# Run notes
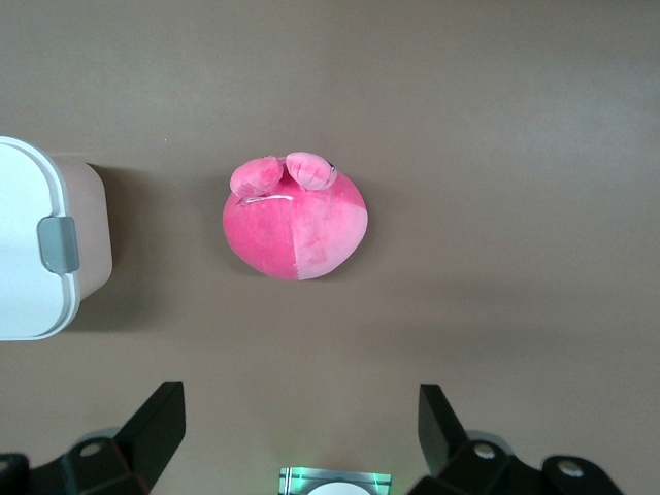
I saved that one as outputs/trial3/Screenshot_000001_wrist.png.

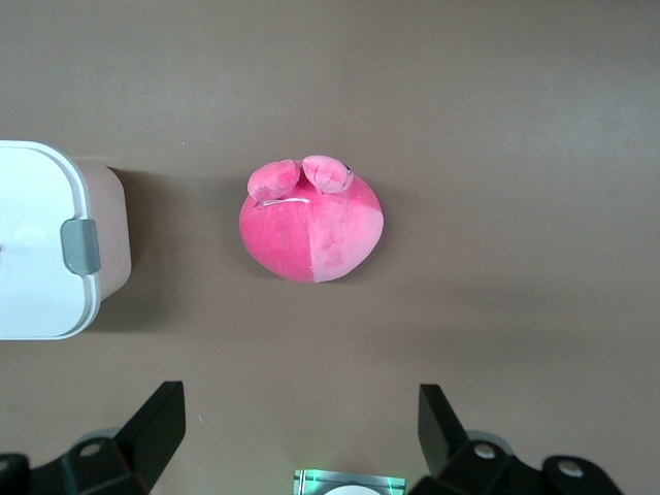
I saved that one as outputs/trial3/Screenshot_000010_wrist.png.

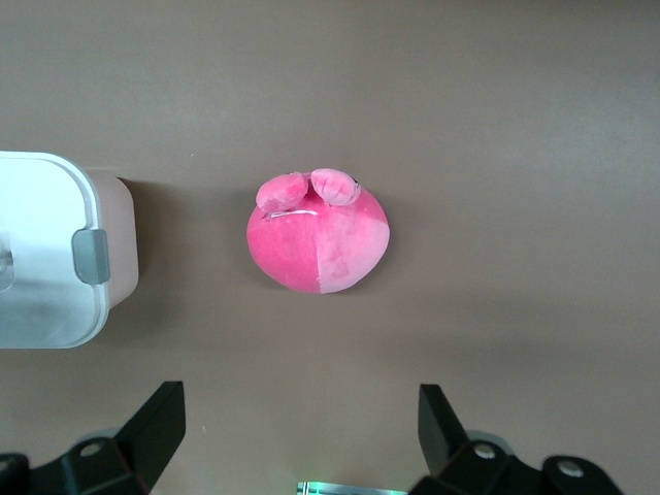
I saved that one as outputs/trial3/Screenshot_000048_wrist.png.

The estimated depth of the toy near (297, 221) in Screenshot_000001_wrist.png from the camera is four hundred sixty millimetres.
